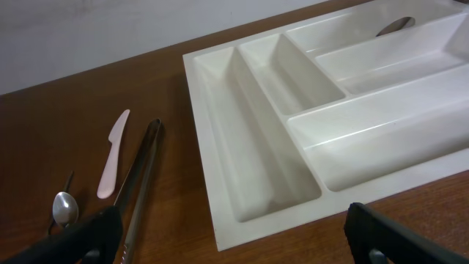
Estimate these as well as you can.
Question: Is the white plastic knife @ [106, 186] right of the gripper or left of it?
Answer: left

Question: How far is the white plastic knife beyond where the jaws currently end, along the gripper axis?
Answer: 16.2 centimeters

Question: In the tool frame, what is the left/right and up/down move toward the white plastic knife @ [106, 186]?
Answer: 15.9 centimeters left, 11.6 centimeters down

